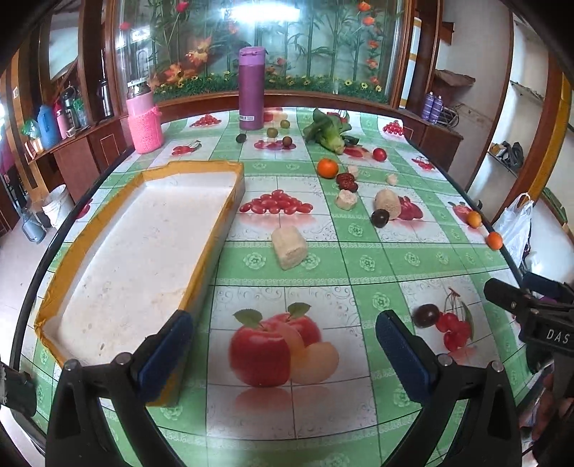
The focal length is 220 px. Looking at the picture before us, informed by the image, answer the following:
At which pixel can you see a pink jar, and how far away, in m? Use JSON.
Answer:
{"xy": [145, 124], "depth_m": 0.364}

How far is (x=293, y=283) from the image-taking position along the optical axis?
0.702 feet

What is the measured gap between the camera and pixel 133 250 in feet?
0.741

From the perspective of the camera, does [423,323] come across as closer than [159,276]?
Yes

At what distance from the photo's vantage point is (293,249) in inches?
8.19

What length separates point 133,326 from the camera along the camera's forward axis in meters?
0.165

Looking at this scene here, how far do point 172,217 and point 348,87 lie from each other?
1378 mm

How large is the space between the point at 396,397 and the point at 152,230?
1.072ft

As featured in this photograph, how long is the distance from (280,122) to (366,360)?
54.8cm

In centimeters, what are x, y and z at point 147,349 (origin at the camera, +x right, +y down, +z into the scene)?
(-5.4, 4.1, 6.9)

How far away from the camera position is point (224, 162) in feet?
0.919

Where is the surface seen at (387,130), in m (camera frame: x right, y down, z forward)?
(0.326, -0.365, 0.562)

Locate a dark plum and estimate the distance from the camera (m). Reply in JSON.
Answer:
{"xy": [426, 315], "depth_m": 0.173}

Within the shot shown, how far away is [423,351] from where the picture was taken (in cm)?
6.8

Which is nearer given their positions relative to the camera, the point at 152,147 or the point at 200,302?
the point at 200,302

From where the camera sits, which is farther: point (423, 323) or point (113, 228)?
point (113, 228)

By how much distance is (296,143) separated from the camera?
0.449m

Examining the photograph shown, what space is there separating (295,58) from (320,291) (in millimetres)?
1381

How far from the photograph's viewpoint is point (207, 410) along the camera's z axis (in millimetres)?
129

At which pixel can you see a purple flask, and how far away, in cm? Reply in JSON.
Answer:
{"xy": [251, 93], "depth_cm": 42.6}
